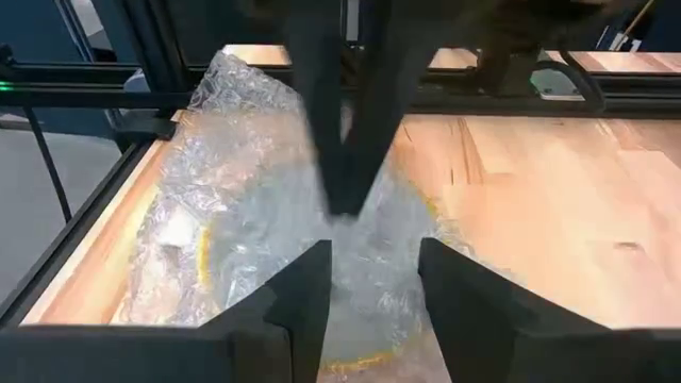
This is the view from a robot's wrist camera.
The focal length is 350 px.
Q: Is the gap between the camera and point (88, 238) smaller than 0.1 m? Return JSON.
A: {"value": false}
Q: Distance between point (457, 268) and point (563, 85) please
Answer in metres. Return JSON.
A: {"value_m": 0.372}
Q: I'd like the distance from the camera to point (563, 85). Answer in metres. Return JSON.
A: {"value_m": 0.362}
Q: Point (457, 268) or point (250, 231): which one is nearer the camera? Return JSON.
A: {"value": "point (457, 268)"}
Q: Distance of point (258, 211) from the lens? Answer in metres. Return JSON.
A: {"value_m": 0.154}
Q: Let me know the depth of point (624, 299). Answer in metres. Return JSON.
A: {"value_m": 0.215}
